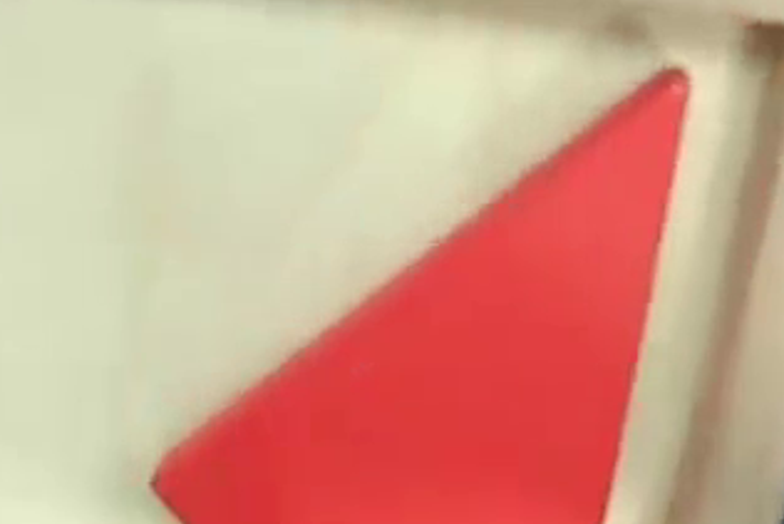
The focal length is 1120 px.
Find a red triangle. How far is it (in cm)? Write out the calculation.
Location: (418, 465)
Opposite edges: (236, 401), (610, 476)
Apparent size = sqrt((610 - 236)^2 + (476 - 401)^2) = 381 px
True size ≈ 4.1 cm
Depth = focal length * true size / apparent size = 1120 * 4.1 / 381 = 12.1 cm
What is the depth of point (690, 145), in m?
0.110
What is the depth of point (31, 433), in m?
0.125
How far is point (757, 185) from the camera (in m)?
0.109
